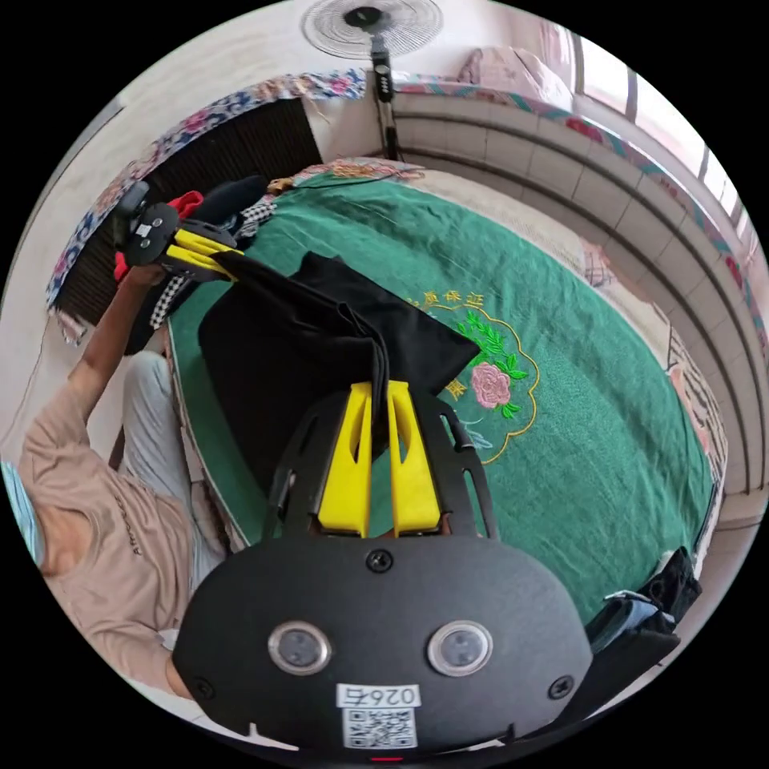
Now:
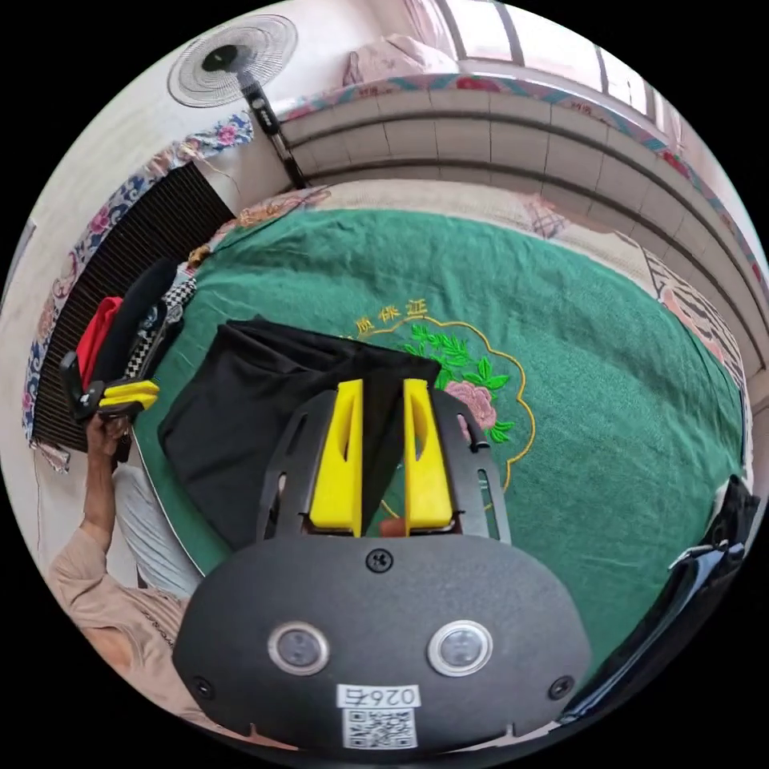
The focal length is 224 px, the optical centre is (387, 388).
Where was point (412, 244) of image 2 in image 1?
[486, 250]
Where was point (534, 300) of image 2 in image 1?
[564, 329]
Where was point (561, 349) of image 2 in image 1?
[571, 371]
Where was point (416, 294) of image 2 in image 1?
[477, 289]
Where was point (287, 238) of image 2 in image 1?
[378, 201]
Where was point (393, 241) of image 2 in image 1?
[472, 241]
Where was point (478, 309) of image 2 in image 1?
[520, 318]
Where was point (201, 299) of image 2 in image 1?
[277, 225]
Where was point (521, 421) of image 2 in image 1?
[526, 409]
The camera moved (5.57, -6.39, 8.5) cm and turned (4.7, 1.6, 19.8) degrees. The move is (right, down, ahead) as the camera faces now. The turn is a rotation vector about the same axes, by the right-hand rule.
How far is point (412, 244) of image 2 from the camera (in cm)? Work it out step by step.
Match in image 1: (486, 250)
Lens distortion: too large to triangulate
Depth by eye ≈ 41.4 cm
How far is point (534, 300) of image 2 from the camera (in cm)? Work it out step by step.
Match in image 1: (564, 329)
Lens distortion: too large to triangulate
Depth by eye ≈ 32.0 cm
